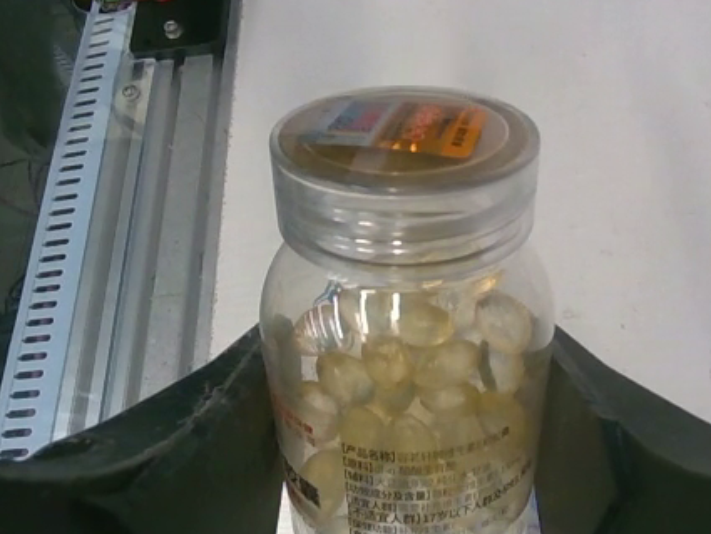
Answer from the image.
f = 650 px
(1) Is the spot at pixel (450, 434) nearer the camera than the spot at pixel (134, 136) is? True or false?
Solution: True
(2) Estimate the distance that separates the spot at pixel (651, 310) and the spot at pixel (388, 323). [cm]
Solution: 28.9
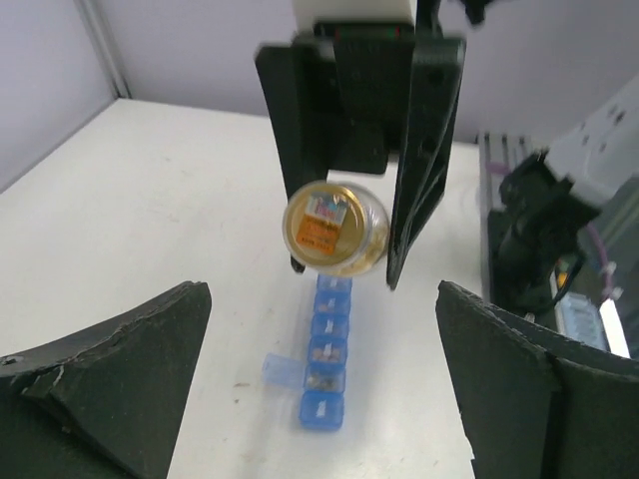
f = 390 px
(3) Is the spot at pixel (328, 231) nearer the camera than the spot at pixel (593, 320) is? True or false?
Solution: True
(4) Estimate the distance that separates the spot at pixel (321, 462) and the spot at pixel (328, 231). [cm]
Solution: 26.1
